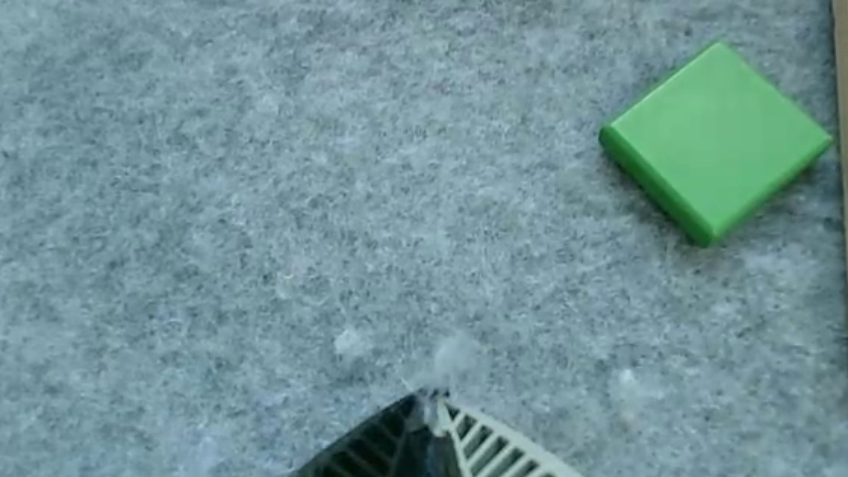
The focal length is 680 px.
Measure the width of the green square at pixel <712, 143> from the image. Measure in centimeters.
approximately 4 centimeters

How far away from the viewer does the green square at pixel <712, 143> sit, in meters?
approximately 0.15 meters

